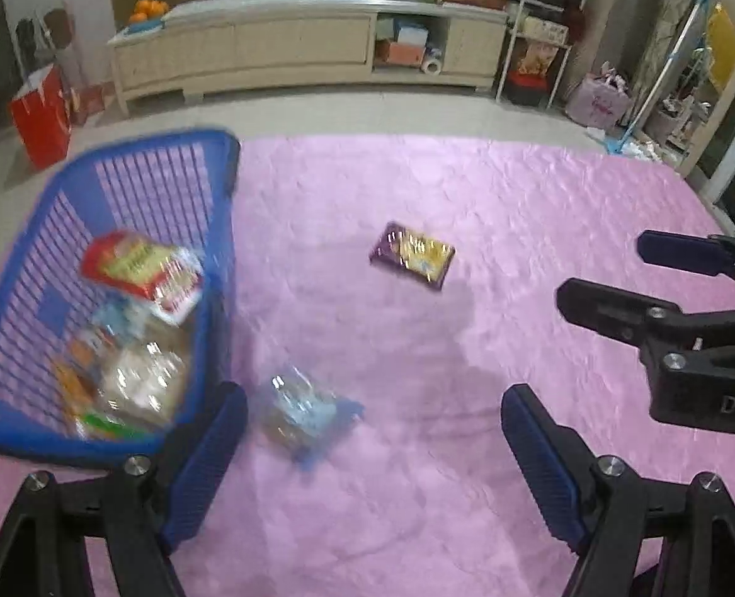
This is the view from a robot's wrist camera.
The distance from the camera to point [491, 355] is 31.6 cm.
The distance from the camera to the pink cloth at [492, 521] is 23.5 cm.
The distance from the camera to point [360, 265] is 36.3 cm.
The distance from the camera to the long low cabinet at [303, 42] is 124.8 cm.
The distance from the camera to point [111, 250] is 27.4 cm.
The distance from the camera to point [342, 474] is 25.3 cm.
